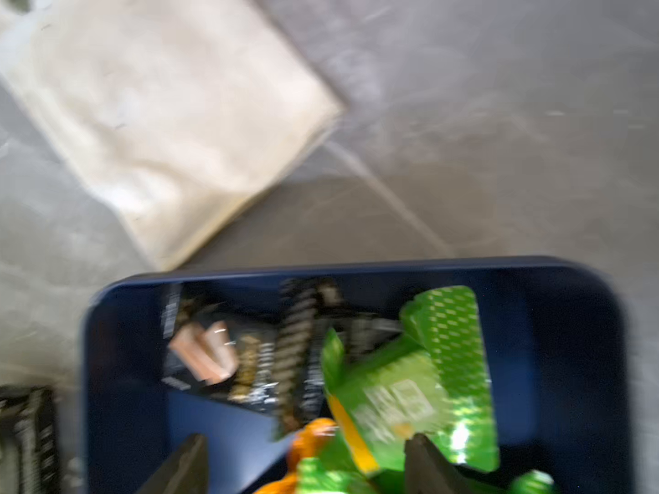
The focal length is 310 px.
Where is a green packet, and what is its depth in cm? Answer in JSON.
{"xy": [418, 388], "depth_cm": 12.0}
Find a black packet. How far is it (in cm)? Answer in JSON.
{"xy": [17, 479], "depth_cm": 16.9}
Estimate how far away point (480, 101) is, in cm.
15.7
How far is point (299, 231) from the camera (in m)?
0.167
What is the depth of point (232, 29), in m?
0.168
